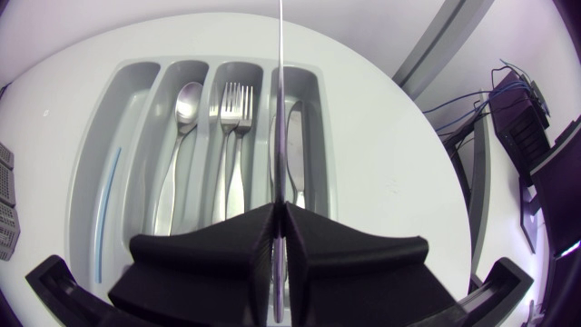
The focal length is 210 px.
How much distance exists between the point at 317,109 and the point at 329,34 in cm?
40.2

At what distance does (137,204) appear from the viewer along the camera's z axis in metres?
0.165

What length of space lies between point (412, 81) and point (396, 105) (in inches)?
3.62

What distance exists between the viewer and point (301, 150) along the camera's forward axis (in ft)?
0.795

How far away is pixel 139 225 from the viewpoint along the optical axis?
0.163 meters

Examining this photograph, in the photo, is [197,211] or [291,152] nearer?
[197,211]

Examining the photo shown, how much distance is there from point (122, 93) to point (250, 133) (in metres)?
0.197

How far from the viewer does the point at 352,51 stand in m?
0.379

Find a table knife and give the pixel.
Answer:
(282,83)

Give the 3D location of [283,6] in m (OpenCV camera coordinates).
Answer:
(0.004, -0.359, 0.415)

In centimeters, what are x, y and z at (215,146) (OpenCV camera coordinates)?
(-7.5, -0.7, 22.5)

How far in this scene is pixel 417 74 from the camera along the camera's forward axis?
33.0cm

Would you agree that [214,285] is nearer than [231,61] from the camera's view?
Yes

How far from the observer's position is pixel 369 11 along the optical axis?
41.8cm

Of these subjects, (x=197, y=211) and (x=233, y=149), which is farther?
(x=233, y=149)

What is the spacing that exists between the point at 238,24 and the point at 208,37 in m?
0.076

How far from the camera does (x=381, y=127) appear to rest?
29.4 centimetres

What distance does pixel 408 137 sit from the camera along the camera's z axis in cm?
29.8
